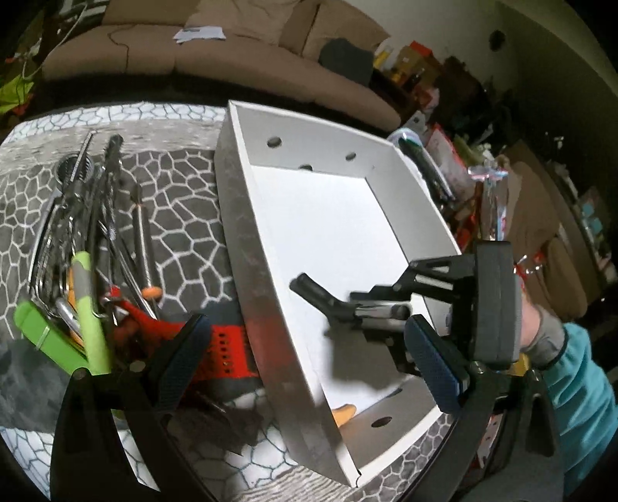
### What is the distance between the camera and the steel shaft @ (380, 311)? Round it.
About 21 cm

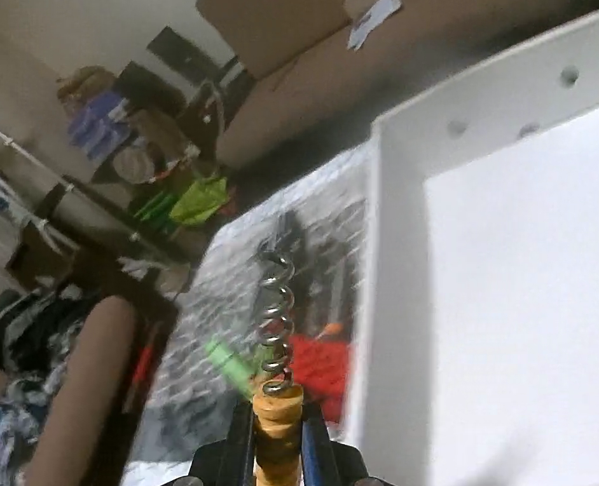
### What is the distance between the camera and point (130, 366)? Round it.
About 98 cm

